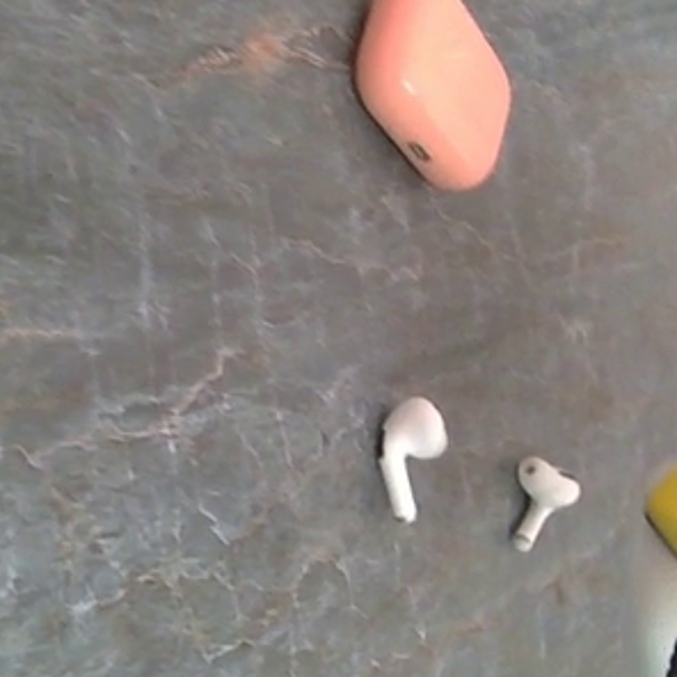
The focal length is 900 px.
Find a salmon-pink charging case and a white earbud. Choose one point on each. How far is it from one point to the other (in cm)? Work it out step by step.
Salmon-pink charging case: pixel (433, 81), depth ~ 23.4 cm
White earbud: pixel (417, 424), depth ~ 23.9 cm
Gap across the image ~ 9.0 cm
Depth gap = 23.9 - 23.4 = 0.5 cm
Distance = sqrt(gap across the image**2 + depth gap**2) = sqrt(9.0**2 + 0.5**2) = 9.0 cm
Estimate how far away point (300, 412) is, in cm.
22.0
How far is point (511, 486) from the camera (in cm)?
30.6
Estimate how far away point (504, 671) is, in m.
0.300
